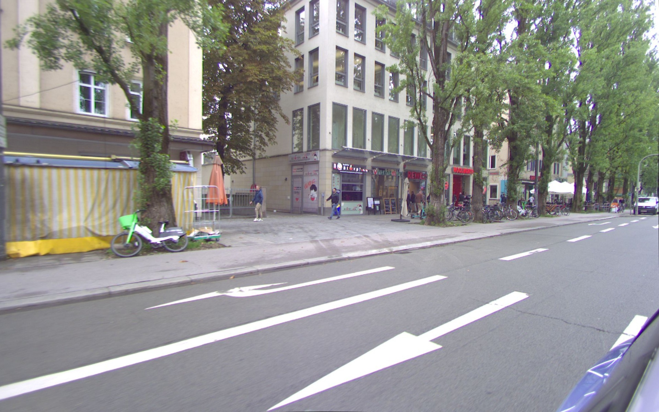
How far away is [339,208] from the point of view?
2276 cm

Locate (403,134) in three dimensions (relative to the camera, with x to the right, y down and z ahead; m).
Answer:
(6.23, -5.17, 27.05)

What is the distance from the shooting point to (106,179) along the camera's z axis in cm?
887

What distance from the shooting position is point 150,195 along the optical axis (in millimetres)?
8954

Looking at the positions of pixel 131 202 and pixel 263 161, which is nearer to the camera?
pixel 131 202

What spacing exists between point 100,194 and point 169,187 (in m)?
1.62

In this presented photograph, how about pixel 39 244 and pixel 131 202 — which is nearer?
pixel 39 244

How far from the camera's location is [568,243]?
11.6 meters

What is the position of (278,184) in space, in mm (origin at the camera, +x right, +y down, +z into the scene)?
(-3588, -1291, 26412)

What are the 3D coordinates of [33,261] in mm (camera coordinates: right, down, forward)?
(-6052, 1194, 7076)

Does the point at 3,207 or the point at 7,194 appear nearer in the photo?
the point at 3,207

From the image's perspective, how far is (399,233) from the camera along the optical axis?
13.3 meters

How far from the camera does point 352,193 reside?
1070 inches

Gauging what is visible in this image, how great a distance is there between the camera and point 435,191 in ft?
60.0

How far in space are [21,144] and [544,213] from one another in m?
33.8

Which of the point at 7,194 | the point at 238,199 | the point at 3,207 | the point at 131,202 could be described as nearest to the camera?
the point at 3,207

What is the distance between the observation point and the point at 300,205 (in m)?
24.3

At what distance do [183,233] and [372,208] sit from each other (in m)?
16.9

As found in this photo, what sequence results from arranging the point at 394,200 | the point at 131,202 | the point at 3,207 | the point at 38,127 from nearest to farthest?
the point at 3,207 → the point at 131,202 → the point at 38,127 → the point at 394,200

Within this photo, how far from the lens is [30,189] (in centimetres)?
790

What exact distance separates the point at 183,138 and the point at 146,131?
20.7ft

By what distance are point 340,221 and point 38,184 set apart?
12.9 meters

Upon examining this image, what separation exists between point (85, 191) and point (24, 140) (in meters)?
6.77
